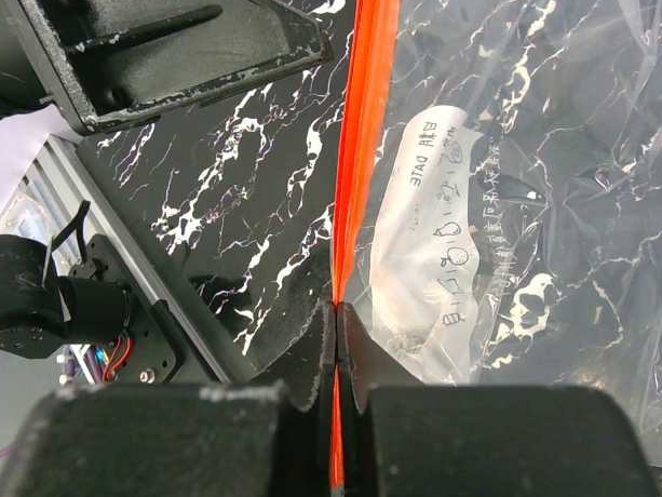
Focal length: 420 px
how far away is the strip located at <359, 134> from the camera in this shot About 0.145 m
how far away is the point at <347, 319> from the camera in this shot About 0.124 m
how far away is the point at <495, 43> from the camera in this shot About 0.305 m
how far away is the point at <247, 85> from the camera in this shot About 0.152 m
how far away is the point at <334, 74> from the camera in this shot About 0.370 m
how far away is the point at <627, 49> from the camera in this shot About 0.262 m
